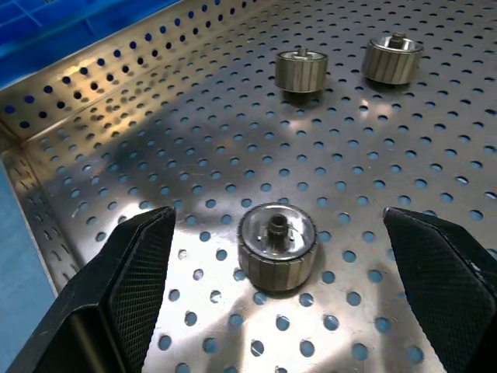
The metal roller seen at (x=276, y=233) is approximately 3.2 centimetres in width.
